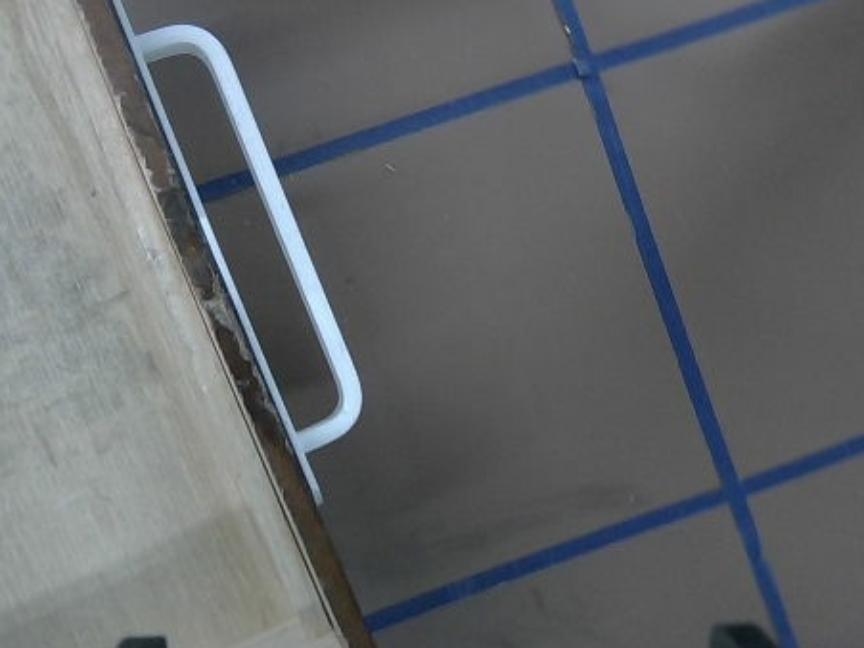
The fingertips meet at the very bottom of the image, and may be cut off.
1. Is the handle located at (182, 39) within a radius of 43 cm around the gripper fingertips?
yep
